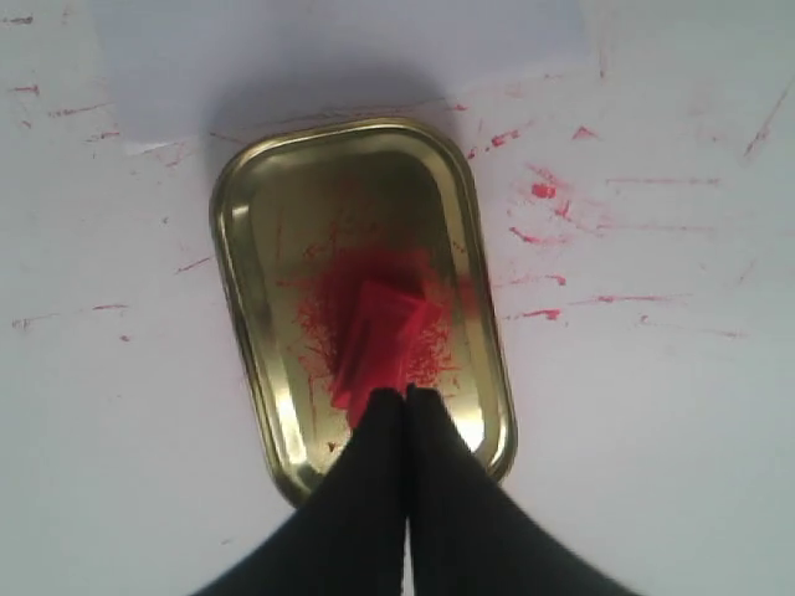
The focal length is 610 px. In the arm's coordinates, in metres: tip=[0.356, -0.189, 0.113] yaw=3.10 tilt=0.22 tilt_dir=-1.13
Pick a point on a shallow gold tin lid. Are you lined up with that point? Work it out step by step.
Shallow gold tin lid: at (307, 195)
Where the gripper would land: (425, 331)
Gap right in the image ≈ -0.041 m
Gap up in the image ≈ 0.041 m
Image right, in the arm's axes = (cos(yaw), sin(yaw)) = (cos(3.10), sin(3.10)) = (-0.999, 0.042)
Image up, in the arm's axes = (-sin(yaw), cos(yaw)) = (-0.042, -0.999)
Move = gap right * image right + gap up * image up = -0.041 * (-0.999, 0.042) + 0.041 * (-0.042, -0.999) = (0.039, -0.043) m
New position = tip + move = (0.356, -0.189) + (0.039, -0.043) = (0.395, -0.232) m
Distance to move = sqrt(0.039^2 + (-0.043)^2) = 0.058 m
Lined up (within 0.02 m)? 0.058 >= 0.02, so no
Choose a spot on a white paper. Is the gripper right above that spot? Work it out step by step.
White paper: at (196, 67)
Where the gripper would land: (425, 331)
Gap right in the image ≈ -0.076 m
Gap up in the image ≈ 0.082 m
Image right, in the arm's axes = (cos(yaw), sin(yaw)) = (cos(3.10), sin(3.10)) = (-0.999, 0.042)
Image up, in the arm's axes = (-sin(yaw), cos(yaw)) = (-0.042, -0.999)
Move = gap right * image right + gap up * image up = -0.076 * (-0.999, 0.042) + 0.082 * (-0.042, -0.999) = (0.072, -0.085) m
New position = tip + move = (0.356, -0.189) + (0.072, -0.085) = (0.428, -0.274) m
Distance to move = sqrt(0.072^2 + (-0.085)^2) = 0.111 m
Lined up (within 0.02 m)? 0.111 >= 0.02, so no
